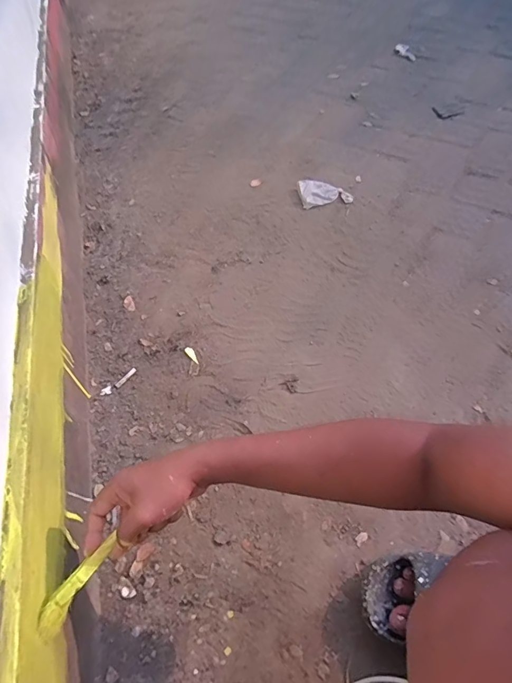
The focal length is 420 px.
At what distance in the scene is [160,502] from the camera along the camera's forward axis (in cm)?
41.1

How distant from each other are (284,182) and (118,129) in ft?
1.90

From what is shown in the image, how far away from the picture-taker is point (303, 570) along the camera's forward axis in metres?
0.59

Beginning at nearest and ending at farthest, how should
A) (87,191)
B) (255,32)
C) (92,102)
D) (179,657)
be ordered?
1. (179,657)
2. (87,191)
3. (92,102)
4. (255,32)

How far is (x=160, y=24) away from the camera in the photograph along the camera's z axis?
1938 mm

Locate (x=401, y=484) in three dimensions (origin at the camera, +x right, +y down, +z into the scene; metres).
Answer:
(0.134, 0.132, 0.385)

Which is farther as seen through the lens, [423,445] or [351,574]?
[351,574]

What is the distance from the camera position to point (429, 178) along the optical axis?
3.668 ft

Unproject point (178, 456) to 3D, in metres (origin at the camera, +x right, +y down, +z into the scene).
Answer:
(-0.078, 0.116, 0.421)

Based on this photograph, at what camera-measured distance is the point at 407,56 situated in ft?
5.25

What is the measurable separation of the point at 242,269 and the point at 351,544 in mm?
572

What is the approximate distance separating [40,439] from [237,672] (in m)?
0.38

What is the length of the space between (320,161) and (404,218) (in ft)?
1.09

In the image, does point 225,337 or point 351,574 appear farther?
point 225,337

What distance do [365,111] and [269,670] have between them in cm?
143.2

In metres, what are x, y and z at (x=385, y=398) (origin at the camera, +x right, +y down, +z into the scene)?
(0.227, 0.099, 0.734)

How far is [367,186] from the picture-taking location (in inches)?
43.56

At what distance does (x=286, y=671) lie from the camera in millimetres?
530

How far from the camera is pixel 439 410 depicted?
0.72 m

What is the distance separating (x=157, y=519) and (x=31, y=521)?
145 millimetres

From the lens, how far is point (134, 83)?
4.911ft

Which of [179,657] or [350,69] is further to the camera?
[350,69]

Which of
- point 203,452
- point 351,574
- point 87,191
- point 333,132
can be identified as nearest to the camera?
point 203,452
